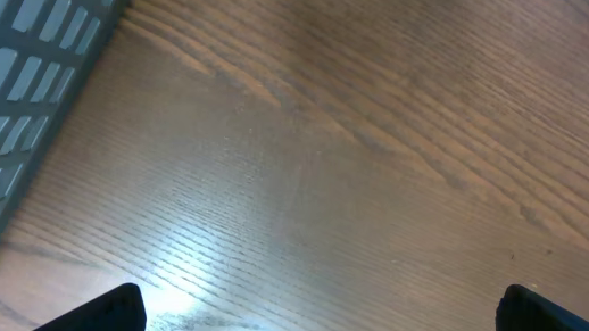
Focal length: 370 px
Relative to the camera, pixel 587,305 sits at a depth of 34.2 centimeters.
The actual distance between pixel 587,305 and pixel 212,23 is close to 44.1 centimeters.
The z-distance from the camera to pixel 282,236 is 32.2 centimeters.
